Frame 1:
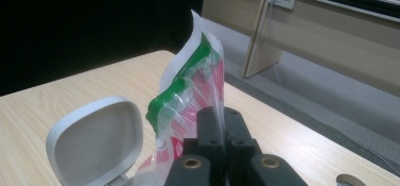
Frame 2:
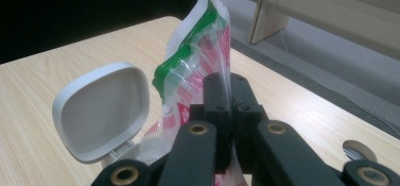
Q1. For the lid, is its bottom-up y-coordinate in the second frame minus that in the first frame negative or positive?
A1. positive

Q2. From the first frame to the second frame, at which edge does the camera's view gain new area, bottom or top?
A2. bottom

